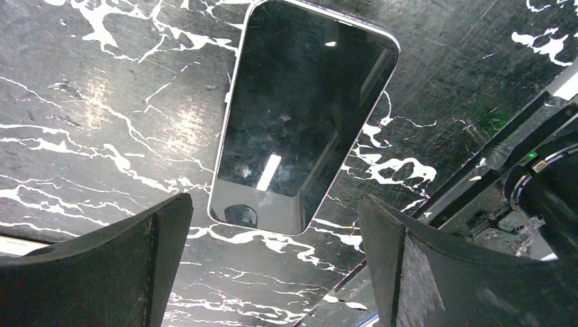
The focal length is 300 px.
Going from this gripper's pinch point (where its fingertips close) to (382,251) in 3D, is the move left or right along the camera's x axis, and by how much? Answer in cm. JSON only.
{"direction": "right", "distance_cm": 4.4}

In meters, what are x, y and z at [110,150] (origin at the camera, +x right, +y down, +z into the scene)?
(-0.109, -0.010, 0.179)

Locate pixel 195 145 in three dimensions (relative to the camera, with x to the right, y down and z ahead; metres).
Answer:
(-0.056, -0.013, 0.175)

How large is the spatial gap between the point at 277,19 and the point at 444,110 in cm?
9.9

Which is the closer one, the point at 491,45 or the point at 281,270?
the point at 491,45

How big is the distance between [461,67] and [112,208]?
0.238m

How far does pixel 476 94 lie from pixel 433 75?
2.7 centimetres

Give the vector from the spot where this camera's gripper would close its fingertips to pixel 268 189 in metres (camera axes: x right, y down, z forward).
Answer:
(-0.006, -0.002, 0.047)

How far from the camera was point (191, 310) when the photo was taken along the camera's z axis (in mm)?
328

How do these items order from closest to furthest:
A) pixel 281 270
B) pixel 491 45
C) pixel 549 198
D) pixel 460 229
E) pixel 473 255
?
1. pixel 473 255
2. pixel 491 45
3. pixel 549 198
4. pixel 460 229
5. pixel 281 270

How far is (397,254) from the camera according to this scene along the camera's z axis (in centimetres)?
9.9

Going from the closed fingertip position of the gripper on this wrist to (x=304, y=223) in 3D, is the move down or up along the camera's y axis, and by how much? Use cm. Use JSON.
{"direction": "down", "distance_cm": 2.5}

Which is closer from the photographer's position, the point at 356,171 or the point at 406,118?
the point at 406,118

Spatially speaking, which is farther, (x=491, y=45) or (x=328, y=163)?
(x=328, y=163)

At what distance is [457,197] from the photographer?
0.674 feet

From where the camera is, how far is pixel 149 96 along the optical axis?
154mm

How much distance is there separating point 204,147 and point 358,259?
16.3 centimetres

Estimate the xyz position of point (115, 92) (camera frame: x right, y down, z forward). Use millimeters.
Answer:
(-91, -39, 153)

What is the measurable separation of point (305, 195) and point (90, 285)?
140 millimetres

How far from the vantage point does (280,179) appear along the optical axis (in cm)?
18.9

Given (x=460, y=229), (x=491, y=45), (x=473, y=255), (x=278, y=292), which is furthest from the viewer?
(x=278, y=292)

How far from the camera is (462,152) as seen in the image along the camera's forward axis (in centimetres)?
17.6

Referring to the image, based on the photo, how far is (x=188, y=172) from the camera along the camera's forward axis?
19.0 cm

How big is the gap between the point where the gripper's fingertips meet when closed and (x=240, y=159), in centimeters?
4.2

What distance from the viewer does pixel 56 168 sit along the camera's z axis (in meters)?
0.189

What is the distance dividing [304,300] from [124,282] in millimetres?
252

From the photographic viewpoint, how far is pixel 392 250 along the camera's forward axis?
103 millimetres
